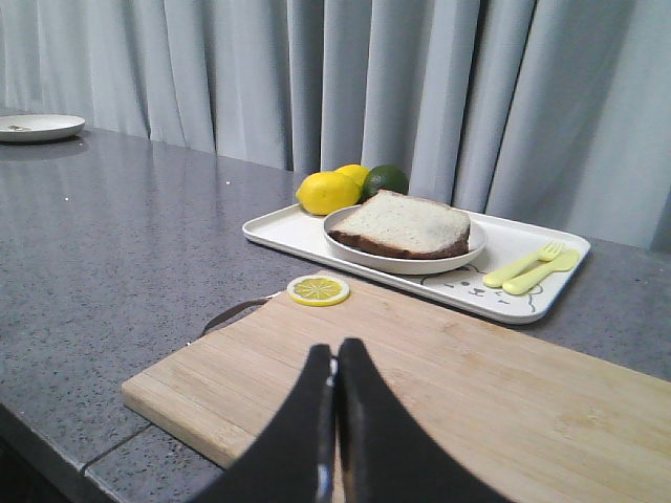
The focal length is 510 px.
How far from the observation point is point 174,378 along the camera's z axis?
35.7 centimetres

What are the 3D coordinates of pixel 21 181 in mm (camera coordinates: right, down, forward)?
(-514, -95, 861)

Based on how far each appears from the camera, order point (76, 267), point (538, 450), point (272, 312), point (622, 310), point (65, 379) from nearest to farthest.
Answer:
point (538, 450)
point (65, 379)
point (272, 312)
point (622, 310)
point (76, 267)

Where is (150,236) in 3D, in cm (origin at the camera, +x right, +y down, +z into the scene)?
(-23.0, -0.4, 65.5)

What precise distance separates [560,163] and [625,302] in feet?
0.949

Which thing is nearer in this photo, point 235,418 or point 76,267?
point 235,418

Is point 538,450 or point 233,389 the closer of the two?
point 538,450

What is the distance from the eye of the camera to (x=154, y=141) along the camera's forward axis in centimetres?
122.6

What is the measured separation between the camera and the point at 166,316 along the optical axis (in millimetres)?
470

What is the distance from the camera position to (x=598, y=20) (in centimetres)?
67.3

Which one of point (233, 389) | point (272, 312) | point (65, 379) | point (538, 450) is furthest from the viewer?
point (272, 312)

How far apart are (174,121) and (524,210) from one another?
2.615ft

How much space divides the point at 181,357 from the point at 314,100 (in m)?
0.689

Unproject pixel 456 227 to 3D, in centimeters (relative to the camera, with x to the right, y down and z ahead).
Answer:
(13.5, -1.3, 56.1)

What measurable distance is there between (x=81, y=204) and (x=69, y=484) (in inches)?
20.91

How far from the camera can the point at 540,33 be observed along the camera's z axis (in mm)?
681

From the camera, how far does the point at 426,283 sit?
54.9 centimetres

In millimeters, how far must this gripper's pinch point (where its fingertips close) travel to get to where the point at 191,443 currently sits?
238

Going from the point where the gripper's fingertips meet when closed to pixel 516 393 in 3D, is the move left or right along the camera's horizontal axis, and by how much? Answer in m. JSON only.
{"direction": "right", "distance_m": 0.124}

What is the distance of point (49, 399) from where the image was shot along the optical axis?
360 mm

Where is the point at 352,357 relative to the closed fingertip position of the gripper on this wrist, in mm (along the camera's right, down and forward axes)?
(1, -8, -14)

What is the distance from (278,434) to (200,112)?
44.56 inches

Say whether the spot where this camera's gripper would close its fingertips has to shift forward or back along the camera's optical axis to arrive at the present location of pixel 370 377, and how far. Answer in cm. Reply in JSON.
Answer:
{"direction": "back", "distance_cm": 2.3}

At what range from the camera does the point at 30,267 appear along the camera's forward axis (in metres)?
0.557

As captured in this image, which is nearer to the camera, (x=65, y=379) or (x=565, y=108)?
(x=65, y=379)

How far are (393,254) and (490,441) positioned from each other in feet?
0.847

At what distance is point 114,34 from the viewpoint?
1.201 metres
